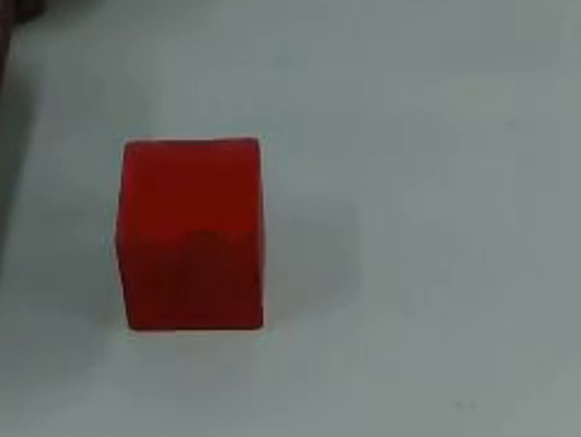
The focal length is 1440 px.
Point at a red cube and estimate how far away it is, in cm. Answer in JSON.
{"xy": [188, 236], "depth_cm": 48.3}
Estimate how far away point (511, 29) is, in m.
0.625
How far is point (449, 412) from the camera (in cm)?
49.2
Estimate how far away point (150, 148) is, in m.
0.511
